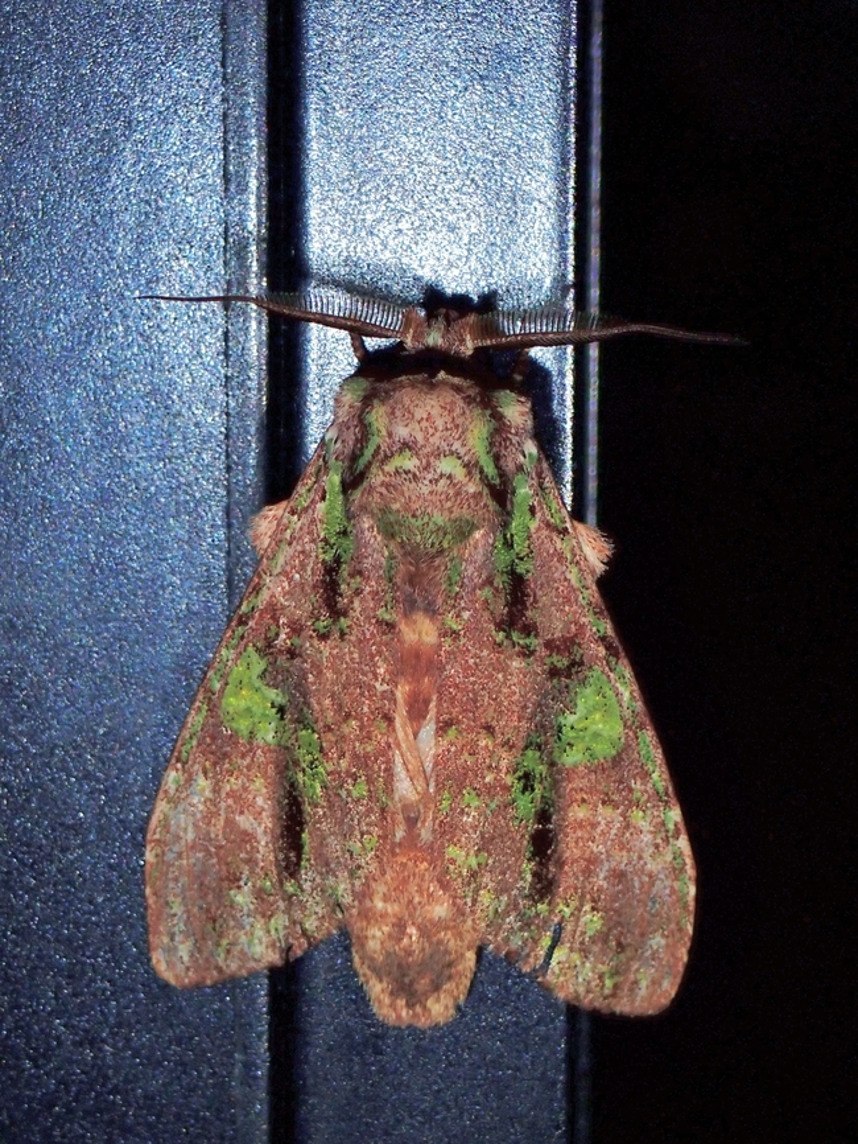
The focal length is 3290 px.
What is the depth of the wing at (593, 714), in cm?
15.0
